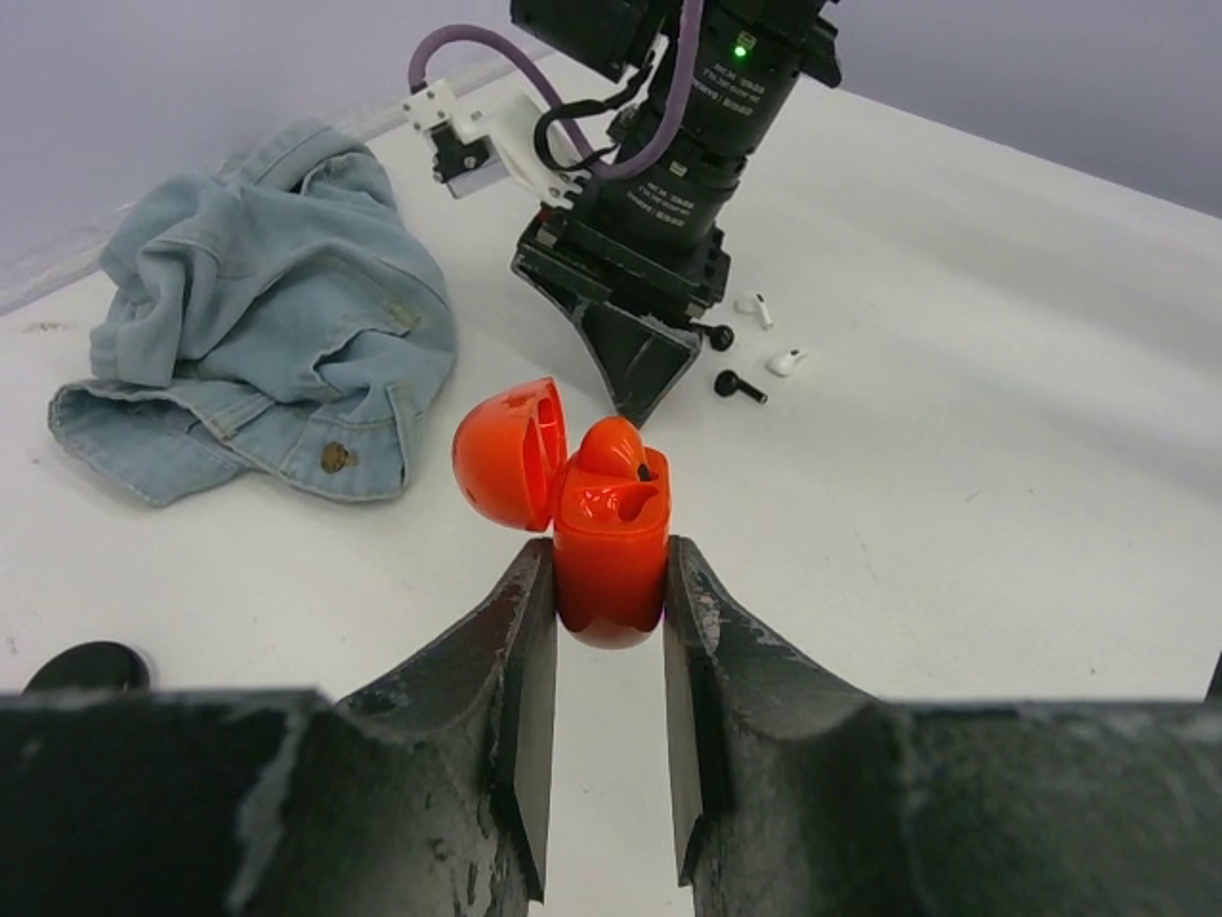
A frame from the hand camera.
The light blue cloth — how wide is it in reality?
0.204 m

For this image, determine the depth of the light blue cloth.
0.439 m

